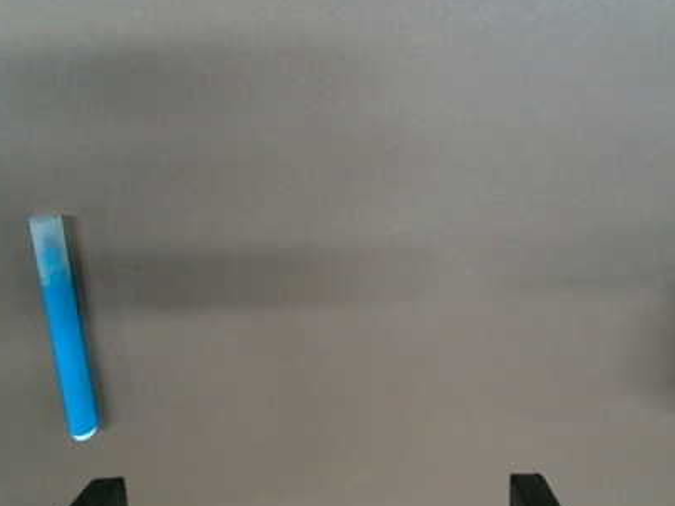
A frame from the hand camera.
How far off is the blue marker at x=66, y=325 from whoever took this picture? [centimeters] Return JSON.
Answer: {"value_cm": 34.5}
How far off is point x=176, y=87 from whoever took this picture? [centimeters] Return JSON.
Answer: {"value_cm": 30.7}
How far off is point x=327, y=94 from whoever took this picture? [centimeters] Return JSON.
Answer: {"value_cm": 30.6}
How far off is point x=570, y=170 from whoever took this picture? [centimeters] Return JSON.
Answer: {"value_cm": 31.7}
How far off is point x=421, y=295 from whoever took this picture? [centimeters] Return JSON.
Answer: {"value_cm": 34.5}
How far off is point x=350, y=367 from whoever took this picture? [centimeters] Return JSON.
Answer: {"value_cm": 36.3}
